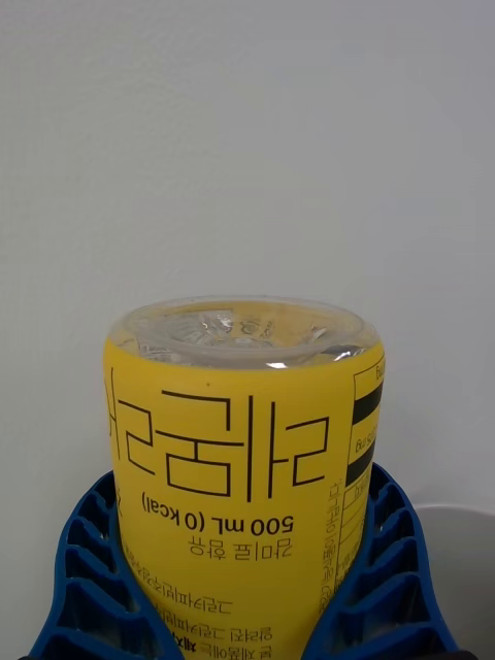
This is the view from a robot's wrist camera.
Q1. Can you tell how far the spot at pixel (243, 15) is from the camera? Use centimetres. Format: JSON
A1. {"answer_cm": 20.1}

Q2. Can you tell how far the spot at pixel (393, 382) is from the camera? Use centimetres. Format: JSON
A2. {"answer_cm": 32.0}

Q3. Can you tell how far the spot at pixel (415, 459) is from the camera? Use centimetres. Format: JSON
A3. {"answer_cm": 36.1}

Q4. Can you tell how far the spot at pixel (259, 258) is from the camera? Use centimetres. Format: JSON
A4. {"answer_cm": 23.2}

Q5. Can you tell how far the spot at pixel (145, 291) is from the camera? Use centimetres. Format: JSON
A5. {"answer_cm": 20.3}

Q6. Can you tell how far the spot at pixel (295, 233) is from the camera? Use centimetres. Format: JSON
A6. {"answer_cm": 24.2}

